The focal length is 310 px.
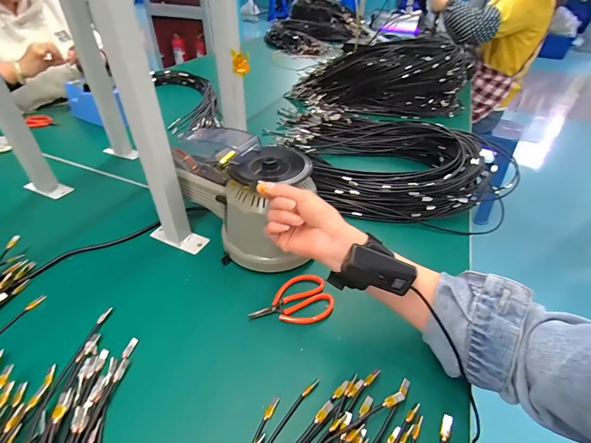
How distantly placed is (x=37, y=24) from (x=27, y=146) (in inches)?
27.45

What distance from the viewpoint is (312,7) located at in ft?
6.94

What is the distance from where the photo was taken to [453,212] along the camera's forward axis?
58.8cm

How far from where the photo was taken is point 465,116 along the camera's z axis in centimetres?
108.4

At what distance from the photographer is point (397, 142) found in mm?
770

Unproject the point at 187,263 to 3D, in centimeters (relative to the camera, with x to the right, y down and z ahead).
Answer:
(-16.9, 6.6, 48.7)

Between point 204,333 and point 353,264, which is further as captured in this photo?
point 204,333

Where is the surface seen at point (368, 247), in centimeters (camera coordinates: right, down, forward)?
(7.2, 2.6, 31.0)

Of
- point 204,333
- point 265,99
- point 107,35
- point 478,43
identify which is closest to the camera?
point 107,35

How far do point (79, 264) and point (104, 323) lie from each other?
13.3 centimetres

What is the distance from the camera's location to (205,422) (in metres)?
0.36

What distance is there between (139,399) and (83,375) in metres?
0.07

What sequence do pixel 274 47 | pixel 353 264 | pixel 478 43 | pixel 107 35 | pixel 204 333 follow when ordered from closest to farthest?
1. pixel 353 264
2. pixel 107 35
3. pixel 204 333
4. pixel 478 43
5. pixel 274 47

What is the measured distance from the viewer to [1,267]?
1.488 ft

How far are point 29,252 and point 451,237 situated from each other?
2.376 feet

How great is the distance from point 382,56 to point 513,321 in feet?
2.94

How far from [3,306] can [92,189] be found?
0.29m

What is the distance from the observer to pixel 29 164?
58.7 cm

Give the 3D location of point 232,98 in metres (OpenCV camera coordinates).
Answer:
(-0.108, -0.210, 0.532)

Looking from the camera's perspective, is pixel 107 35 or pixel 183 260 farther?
pixel 183 260

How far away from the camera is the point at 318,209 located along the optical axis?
34.8 centimetres

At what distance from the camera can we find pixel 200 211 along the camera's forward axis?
549 millimetres

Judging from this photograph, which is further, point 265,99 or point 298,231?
point 265,99
